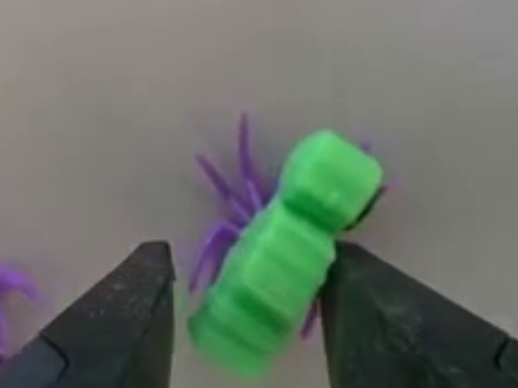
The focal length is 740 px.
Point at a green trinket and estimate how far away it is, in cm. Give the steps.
Position in the image: (284, 256)
Opposite edges: (221, 363), (352, 144)
Size in the image = √((352 - 221)² + (363 - 144)²) = 255 px
Actual size ≈ 3.5 cm
Distance from the camera = focal length × actual size / size in the image = 740 × 3.5 / 255 = 10.2 cm
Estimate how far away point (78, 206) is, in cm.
12.2
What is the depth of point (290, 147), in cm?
11.8
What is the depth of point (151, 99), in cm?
11.7
